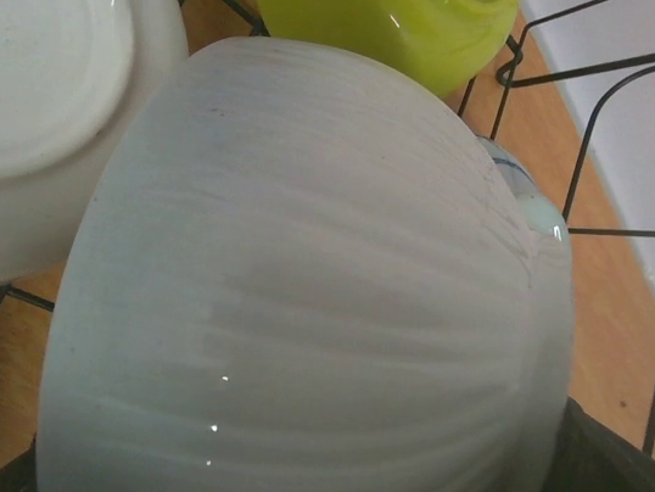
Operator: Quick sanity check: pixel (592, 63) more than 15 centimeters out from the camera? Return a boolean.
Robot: True
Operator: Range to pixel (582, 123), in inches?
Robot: Approximately 13.8 inches.
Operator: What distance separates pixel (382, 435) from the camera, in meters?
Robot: Approximately 0.066 meters.
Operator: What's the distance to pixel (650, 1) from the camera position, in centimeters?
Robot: Approximately 26.7 centimeters.
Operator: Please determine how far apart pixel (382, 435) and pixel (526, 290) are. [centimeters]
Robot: Approximately 3.2 centimeters.
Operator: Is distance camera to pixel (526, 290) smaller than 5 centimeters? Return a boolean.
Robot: False
